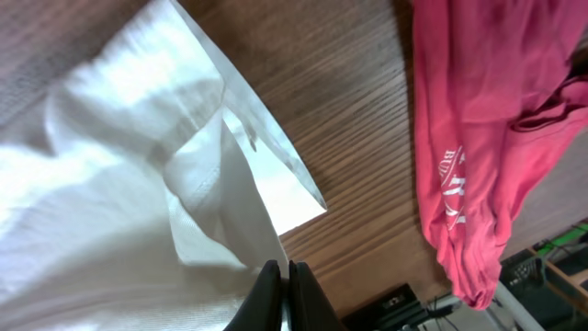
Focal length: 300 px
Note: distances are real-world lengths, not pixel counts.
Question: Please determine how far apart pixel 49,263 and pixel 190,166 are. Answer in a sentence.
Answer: Between pixel 49,263 and pixel 190,166, the distance is 12.6 cm.

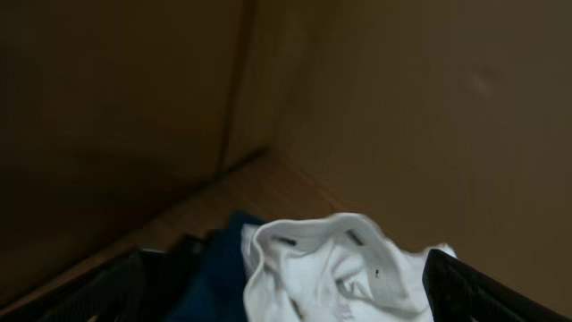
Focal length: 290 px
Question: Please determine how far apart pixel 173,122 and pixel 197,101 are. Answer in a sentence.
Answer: Between pixel 173,122 and pixel 197,101, the distance is 3.0 cm.

